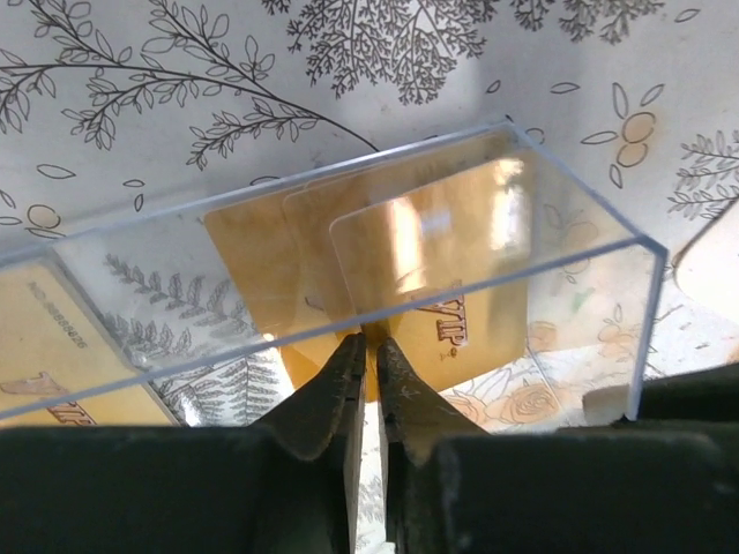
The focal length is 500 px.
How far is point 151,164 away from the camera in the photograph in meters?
0.12

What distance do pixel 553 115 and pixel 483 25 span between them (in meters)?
0.03

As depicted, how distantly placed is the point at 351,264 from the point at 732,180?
12.2cm

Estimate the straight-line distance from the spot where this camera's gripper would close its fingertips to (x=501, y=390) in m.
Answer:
0.08

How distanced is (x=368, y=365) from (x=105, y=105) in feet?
0.32

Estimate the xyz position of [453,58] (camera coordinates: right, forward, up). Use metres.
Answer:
(0.020, 0.120, 0.053)

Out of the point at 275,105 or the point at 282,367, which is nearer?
the point at 275,105

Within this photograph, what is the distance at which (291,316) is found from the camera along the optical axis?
15.5 centimetres

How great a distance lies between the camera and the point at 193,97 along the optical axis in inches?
4.62

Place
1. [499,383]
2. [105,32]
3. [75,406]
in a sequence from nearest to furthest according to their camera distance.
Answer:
[105,32], [75,406], [499,383]

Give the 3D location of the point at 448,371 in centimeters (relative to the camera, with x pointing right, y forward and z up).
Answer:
(2.7, 17.2, -3.3)

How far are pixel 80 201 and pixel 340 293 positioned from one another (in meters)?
0.07

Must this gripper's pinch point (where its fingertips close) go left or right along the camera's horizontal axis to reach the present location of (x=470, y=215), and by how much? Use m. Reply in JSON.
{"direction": "right", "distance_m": 0.029}

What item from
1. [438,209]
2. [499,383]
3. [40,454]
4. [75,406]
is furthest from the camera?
[499,383]

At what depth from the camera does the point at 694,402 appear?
0.345 feet

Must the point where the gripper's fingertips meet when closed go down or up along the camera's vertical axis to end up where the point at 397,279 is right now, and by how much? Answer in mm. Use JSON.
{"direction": "up", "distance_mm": 19}

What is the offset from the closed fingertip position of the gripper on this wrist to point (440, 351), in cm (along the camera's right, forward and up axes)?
(2.3, 1.7, -0.5)

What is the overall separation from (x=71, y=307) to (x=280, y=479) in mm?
131

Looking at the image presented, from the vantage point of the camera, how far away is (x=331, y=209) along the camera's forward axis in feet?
0.45

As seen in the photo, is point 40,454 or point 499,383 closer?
point 40,454

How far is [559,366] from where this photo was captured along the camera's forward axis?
198 millimetres

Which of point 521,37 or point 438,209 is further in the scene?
point 438,209

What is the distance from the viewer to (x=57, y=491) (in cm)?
3.1

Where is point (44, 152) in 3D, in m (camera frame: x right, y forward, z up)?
(-0.078, 0.120, 0.030)

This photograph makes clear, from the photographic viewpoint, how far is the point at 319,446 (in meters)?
0.07

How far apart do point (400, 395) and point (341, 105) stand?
7.2 cm

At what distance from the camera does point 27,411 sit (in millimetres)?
160
